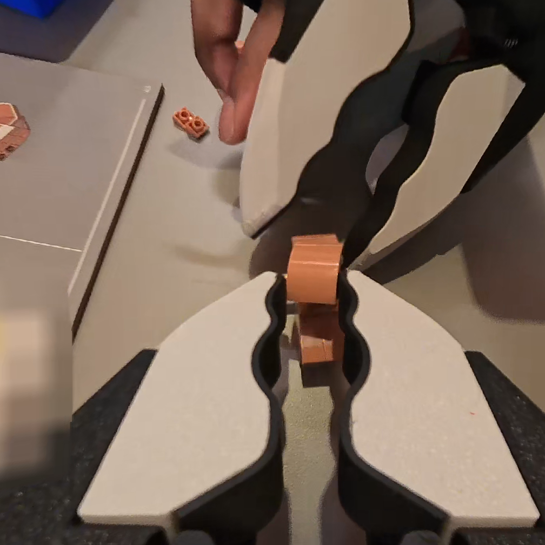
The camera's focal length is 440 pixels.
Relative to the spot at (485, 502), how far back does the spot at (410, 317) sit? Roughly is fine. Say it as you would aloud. four centimetres
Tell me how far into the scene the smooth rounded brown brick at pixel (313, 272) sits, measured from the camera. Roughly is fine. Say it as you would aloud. thirteen centimetres
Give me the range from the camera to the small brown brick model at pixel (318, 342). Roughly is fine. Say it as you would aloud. fifteen centimetres
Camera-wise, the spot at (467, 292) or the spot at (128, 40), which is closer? the spot at (467, 292)
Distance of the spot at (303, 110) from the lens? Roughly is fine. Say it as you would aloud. fourteen centimetres
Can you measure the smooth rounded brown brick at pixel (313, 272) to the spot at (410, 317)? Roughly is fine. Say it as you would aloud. four centimetres
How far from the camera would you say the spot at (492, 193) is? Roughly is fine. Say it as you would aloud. twenty centimetres
